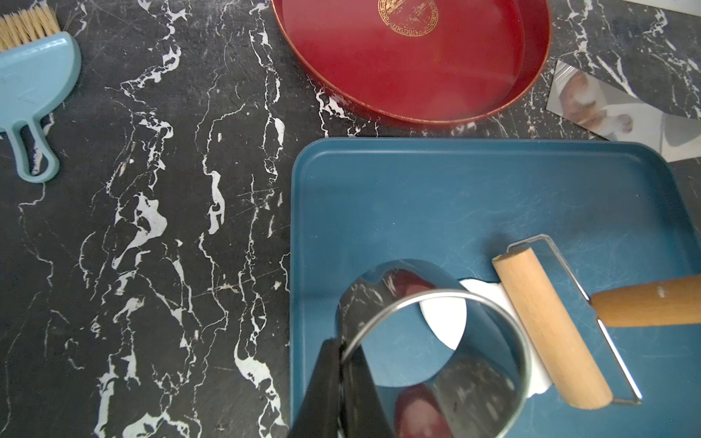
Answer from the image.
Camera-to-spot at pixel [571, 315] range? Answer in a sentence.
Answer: The z-distance from the camera to the spot at pixel [571, 315] is 210 mm.
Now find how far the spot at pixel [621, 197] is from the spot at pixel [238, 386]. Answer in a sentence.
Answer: In the real scene, the spot at pixel [238, 386] and the spot at pixel [621, 197] are separated by 381 mm, point to point.
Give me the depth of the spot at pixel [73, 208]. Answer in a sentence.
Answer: Measured from the camera, the spot at pixel [73, 208] is 194 mm away.
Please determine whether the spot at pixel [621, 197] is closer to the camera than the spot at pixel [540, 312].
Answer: No.
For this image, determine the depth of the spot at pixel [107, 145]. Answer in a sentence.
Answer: The camera sees the spot at pixel [107, 145] at a depth of 208 mm.
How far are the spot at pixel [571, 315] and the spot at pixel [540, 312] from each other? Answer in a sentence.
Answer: The distance separating the spot at pixel [571, 315] and the spot at pixel [540, 312] is roughly 50 mm.
